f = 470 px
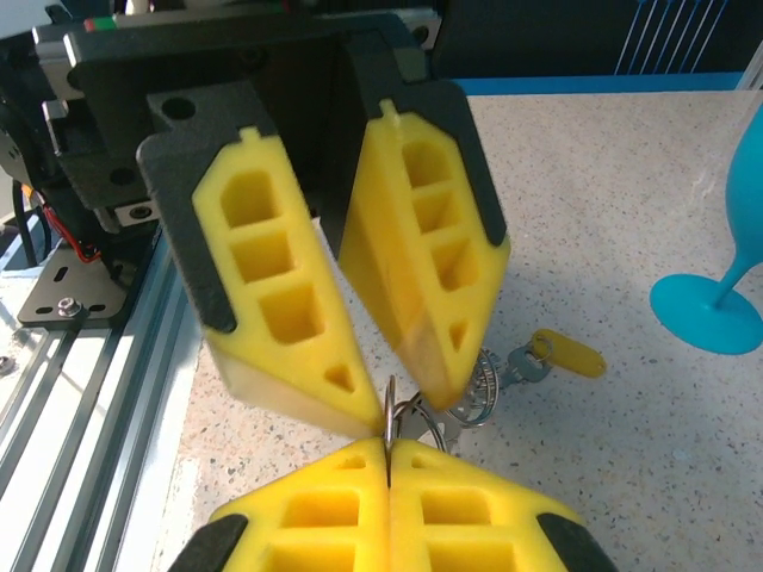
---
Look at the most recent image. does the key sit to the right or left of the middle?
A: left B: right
B
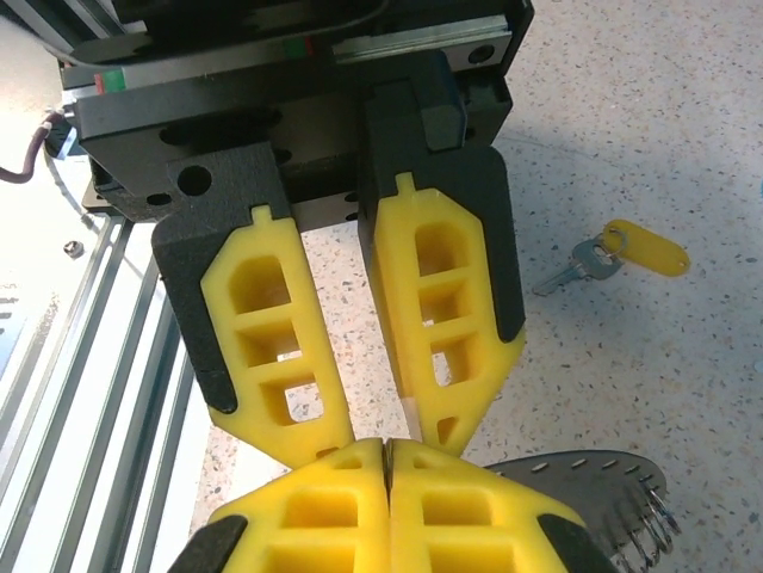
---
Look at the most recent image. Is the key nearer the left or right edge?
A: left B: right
B
